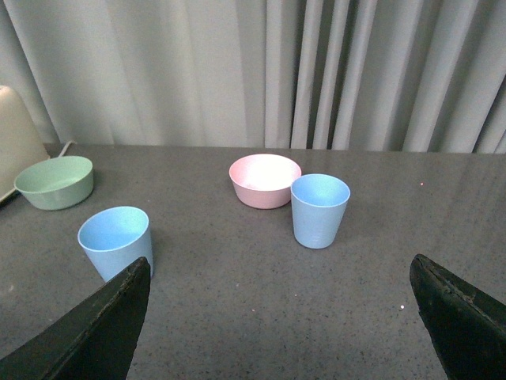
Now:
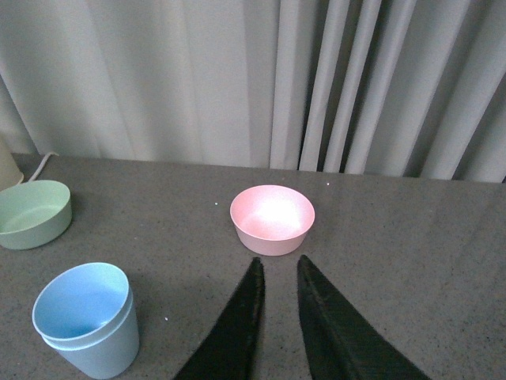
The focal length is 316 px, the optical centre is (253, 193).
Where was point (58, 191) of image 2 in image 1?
[82, 164]
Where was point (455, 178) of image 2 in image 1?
[430, 150]
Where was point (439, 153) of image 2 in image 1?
[414, 128]
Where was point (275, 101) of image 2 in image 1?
[266, 85]
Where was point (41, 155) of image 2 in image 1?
[62, 143]
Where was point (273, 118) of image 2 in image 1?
[266, 100]
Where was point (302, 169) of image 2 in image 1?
[293, 147]
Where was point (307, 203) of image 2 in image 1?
[295, 166]
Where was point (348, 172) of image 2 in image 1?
[334, 148]
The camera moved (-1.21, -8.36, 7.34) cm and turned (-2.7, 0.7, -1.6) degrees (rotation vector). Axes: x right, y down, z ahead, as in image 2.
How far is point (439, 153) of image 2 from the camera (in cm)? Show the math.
Same point in image 1: (414, 128)
Lens distortion: small
Without the rotation = (414, 128) rotated by (2.7, -0.7, 1.6) degrees = (413, 117)
Shift in y = 117 − 153 = -36 px
Pixels from centre = 117 − 193 = -76 px
Depth = (focal length × move down − pixels from centre × move ahead) ÷ shift = (316 × (-8.36) − (-76) × 7.34) ÷ (-36) = (-2641.76 − (-557.84)) ÷ (-36) = -2083.92 ÷ (-36) = 57.9 cm
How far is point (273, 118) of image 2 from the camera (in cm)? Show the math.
Same point in image 1: (266, 100)
Lens distortion: small
Without the rotation = (266, 100) rotated by (2.7, -0.7, 1.6) degrees = (265, 84)
Shift in y = 84 − 118 = -34 px
Pixels from centre = 84 − 193 = -109 px
Depth = (focal length × move down − pixels from centre × move ahead) ÷ shift = (316 × (-8.36) − (-109) × 7.34) ÷ (-34) = (-2641.76 − (-800.06)) ÷ (-34) = -1841.7 ÷ (-34) = 54.2 cm
